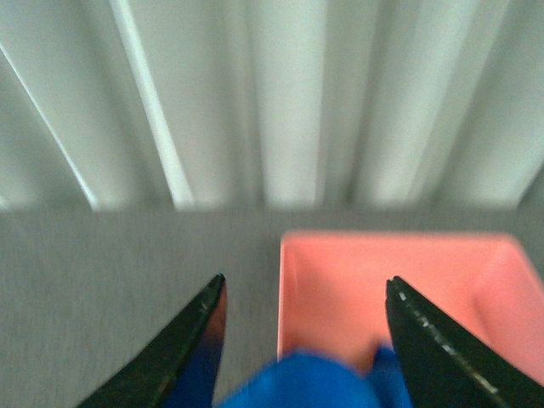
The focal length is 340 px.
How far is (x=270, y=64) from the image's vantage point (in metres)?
0.376

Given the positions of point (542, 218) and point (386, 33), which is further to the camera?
point (542, 218)

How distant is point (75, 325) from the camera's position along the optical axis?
40.2cm

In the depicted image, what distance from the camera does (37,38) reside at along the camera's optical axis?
364 millimetres

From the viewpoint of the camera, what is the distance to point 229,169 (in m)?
0.512

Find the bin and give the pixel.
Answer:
(409, 281)

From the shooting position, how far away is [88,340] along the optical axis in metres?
0.389

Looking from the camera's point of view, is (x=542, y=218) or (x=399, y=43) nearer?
(x=399, y=43)

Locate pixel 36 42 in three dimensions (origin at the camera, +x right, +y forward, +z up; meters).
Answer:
(-0.257, 0.365, 0.181)

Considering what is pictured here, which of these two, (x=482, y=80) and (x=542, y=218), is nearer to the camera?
(x=482, y=80)

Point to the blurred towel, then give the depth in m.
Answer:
(306, 382), 0.256 m

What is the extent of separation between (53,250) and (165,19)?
0.354 metres

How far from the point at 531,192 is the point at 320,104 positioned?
1.209 ft

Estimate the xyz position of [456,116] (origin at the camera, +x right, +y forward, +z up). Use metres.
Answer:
(0.238, 0.433, 0.118)

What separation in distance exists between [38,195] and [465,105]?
66.0 cm

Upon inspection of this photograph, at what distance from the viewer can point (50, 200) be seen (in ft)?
1.845

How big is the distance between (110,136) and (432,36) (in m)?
0.422

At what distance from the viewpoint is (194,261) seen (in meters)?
0.457

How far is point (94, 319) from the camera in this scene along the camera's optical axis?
0.406 meters
